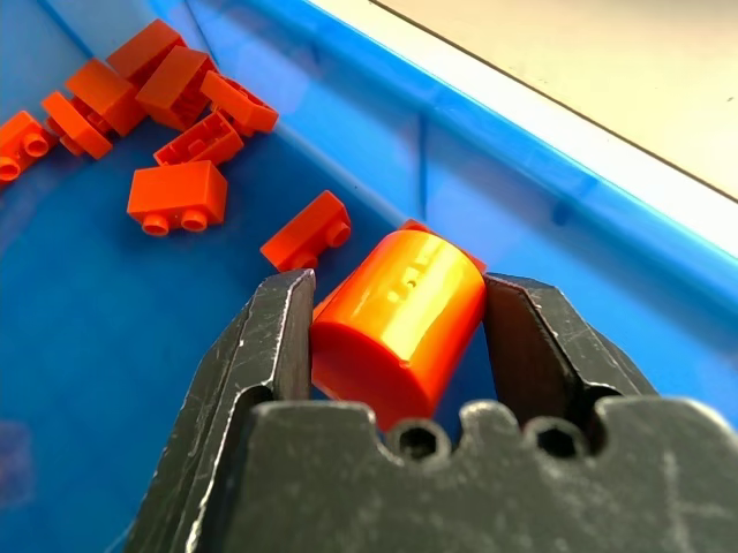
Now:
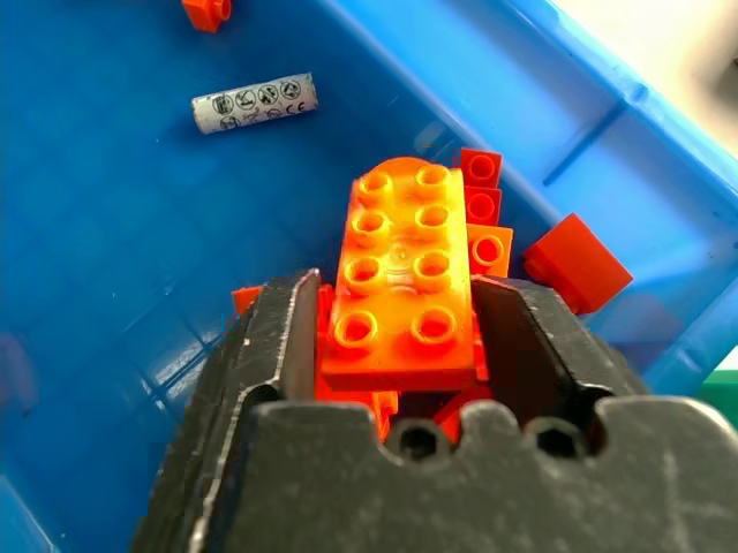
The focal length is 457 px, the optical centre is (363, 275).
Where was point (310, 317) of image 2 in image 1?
on the gripper
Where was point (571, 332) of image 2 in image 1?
on the gripper
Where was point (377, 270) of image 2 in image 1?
moved
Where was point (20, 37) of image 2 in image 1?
[83, 298]
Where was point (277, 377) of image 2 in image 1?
on the gripper
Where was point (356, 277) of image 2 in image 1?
moved
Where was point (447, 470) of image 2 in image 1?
on the gripper
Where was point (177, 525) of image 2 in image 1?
on the gripper
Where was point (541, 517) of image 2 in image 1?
on the gripper
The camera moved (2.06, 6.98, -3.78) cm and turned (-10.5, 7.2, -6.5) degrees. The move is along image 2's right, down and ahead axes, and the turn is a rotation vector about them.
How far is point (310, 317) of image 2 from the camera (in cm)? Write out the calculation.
In image 1: it moves with the camera, so can't triangulate
Estimated depth ≈ 9.6 cm
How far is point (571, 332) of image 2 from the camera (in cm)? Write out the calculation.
In image 1: it moves with the camera, so can't triangulate
Estimated depth ≈ 7.0 cm
